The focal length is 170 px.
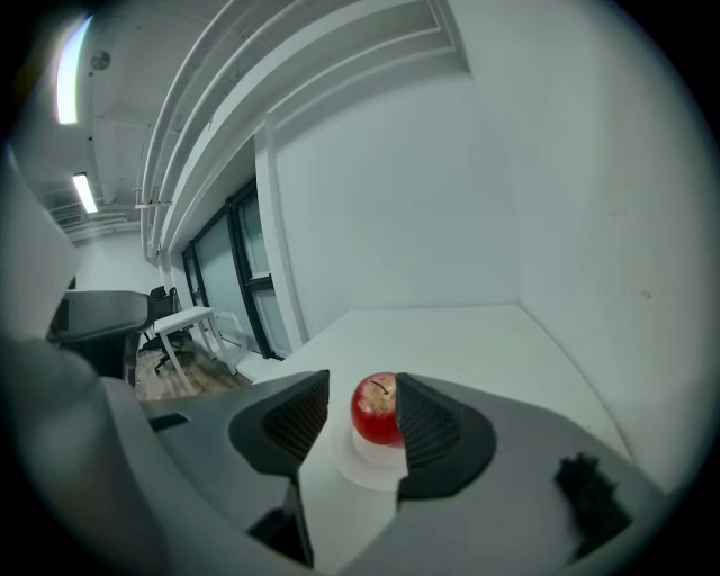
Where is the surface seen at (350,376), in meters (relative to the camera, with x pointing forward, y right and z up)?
(0.304, -0.022, -0.172)

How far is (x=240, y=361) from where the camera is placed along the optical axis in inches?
62.56

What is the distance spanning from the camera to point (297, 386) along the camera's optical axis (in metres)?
0.083

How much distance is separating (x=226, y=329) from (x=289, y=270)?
89.04 inches

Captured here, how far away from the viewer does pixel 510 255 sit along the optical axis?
410mm

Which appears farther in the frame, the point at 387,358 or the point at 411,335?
the point at 411,335

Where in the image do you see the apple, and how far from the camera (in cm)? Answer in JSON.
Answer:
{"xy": [376, 411], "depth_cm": 14.4}

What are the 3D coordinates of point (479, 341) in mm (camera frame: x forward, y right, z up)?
(313, 253, -117)

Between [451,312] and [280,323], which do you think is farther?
[280,323]

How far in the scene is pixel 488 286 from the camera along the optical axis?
45.8 centimetres

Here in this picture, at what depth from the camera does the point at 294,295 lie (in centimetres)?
81.8

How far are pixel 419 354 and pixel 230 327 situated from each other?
8.810 ft

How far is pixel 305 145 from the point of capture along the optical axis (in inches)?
23.81

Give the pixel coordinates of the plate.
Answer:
[367, 468]

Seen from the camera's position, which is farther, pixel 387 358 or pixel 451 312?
pixel 451 312

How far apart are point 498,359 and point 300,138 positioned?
1.034 meters

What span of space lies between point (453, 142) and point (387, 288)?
0.538 metres

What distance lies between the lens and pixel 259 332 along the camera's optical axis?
1548 mm

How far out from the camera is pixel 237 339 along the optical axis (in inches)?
77.73
